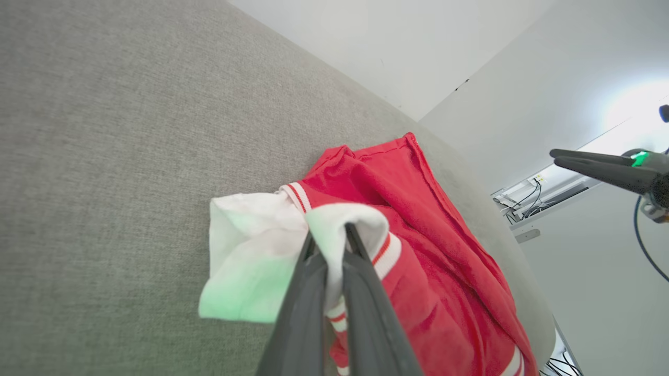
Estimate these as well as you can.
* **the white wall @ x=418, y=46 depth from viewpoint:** 62.7cm
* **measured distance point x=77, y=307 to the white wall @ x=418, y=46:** 71.9cm
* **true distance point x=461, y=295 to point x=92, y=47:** 36.4cm
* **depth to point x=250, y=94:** 22.6cm
